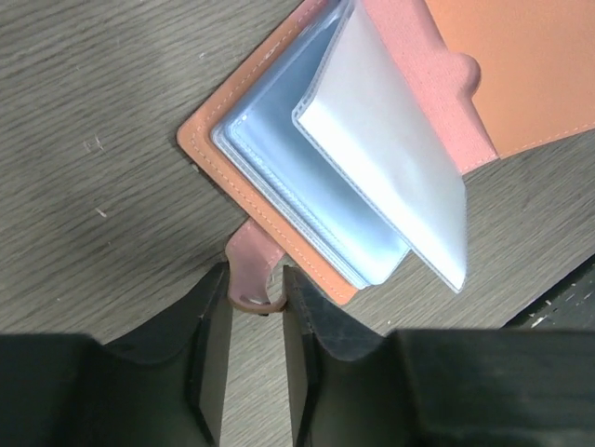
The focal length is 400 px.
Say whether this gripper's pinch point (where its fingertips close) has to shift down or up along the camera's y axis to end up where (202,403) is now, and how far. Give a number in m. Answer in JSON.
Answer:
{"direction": "down", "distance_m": 0.019}

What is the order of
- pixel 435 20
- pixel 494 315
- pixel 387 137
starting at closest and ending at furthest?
1. pixel 387 137
2. pixel 435 20
3. pixel 494 315

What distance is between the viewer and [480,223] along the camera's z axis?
0.21 metres

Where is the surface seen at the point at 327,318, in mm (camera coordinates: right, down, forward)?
(7, 22, 94)

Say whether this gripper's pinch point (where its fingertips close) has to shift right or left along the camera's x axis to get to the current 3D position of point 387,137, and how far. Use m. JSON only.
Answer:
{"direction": "right", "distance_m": 0.044}

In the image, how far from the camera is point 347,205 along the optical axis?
0.15 meters

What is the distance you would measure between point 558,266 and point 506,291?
4.5cm

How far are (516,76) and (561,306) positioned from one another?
0.18 m

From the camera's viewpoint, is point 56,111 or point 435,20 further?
point 435,20

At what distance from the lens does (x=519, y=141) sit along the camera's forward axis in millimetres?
175

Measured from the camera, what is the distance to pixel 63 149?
4.63 inches

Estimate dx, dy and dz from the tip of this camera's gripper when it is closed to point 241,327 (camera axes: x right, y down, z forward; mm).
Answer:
(-7, 24, 17)

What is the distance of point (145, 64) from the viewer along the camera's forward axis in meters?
0.12

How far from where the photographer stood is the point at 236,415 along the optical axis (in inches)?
6.96

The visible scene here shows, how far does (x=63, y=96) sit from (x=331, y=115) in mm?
80

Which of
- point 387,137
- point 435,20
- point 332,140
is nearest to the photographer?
point 332,140

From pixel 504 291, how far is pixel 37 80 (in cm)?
24.9

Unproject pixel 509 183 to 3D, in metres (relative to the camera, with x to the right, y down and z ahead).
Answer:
(0.109, -0.020, 0.217)

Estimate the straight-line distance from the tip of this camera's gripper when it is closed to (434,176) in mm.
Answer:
76

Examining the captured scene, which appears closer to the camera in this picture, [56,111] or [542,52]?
[56,111]

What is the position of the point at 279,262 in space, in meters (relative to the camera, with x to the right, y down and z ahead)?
(-0.008, 0.016, 0.162)

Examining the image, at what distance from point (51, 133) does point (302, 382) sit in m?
0.10

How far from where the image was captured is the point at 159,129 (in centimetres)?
12.9

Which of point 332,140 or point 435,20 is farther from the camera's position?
point 435,20

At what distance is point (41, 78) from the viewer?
0.362 feet

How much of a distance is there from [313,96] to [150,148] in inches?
2.31

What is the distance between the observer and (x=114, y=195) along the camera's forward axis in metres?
0.13
